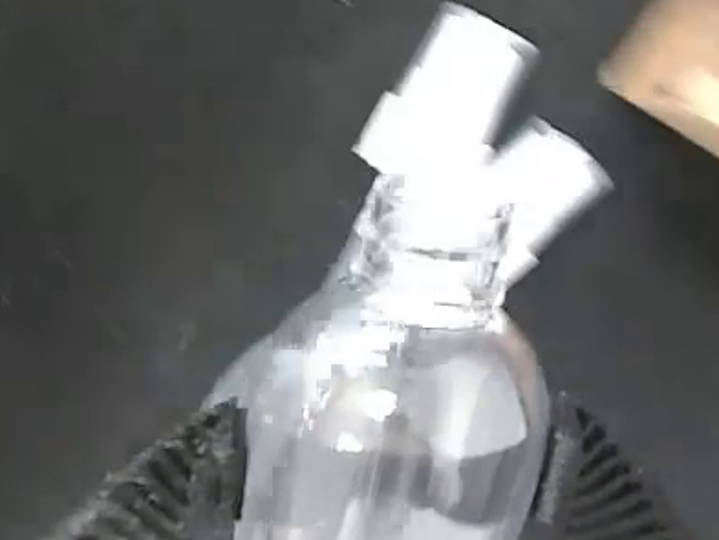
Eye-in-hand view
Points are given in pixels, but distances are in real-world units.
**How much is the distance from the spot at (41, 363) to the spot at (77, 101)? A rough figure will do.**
Roughly 73 millimetres.

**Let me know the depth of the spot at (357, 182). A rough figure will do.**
214 millimetres from the camera.

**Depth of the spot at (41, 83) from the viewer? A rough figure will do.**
About 209 millimetres from the camera.

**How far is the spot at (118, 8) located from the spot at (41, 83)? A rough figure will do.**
About 27 millimetres apart.

